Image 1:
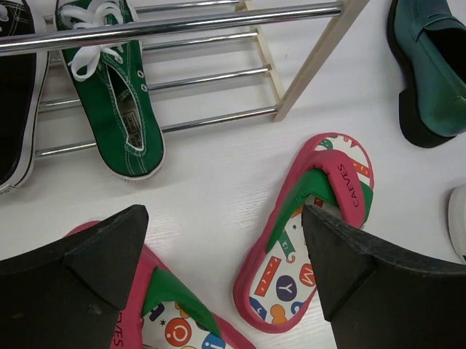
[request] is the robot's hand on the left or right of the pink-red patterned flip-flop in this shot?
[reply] left
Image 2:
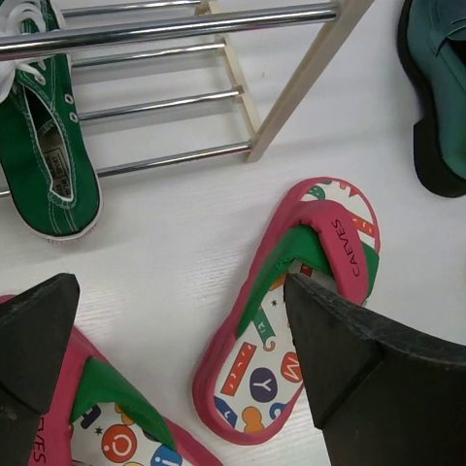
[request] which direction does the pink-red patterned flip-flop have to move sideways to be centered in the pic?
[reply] left
